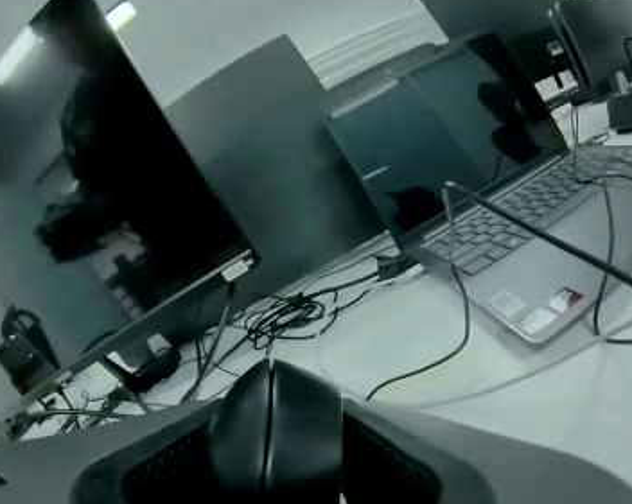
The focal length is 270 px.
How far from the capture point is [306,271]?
486mm

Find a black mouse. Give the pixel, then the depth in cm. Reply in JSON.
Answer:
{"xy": [273, 474], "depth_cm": 6.9}

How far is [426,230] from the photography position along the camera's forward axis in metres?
0.366

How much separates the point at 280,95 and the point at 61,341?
620mm

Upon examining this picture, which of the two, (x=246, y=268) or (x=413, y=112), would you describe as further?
(x=413, y=112)

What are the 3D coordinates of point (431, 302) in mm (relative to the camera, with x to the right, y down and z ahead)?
(110, 46, 247)

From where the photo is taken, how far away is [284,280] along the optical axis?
48.8 cm

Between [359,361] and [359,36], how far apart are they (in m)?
3.905

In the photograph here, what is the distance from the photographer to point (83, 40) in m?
0.161

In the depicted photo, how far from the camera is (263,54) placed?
54.9 centimetres

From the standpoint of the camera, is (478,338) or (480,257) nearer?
(478,338)

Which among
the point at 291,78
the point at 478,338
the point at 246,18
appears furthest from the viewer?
the point at 246,18

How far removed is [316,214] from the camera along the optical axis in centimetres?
46.5

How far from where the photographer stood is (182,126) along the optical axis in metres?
0.549

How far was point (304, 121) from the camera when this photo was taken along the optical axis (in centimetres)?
43.2

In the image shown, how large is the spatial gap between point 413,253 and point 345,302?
10.4 centimetres

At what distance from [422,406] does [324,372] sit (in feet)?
0.331

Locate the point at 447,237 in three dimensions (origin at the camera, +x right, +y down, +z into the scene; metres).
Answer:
(0.162, -0.018, 0.321)
